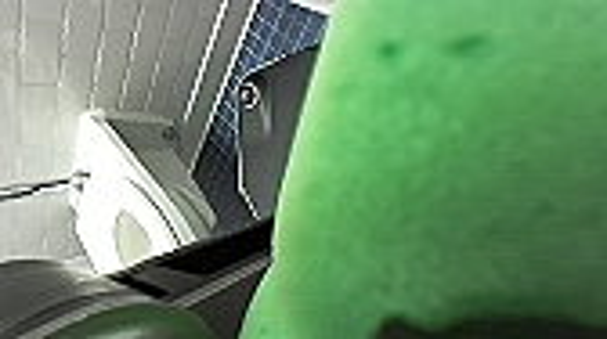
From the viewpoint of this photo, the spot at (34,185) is 87.6 centimeters away.
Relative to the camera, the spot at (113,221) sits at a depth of 86.3 centimeters.
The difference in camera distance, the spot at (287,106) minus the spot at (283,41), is -34.7 centimeters.
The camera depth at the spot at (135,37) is 83.2 centimeters.
